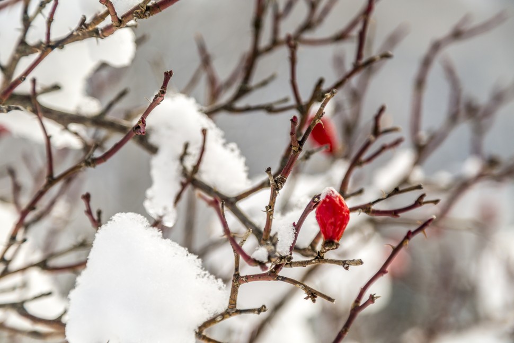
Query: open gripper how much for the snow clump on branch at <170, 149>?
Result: The true width of the snow clump on branch at <170, 149> is 3.0 centimetres.
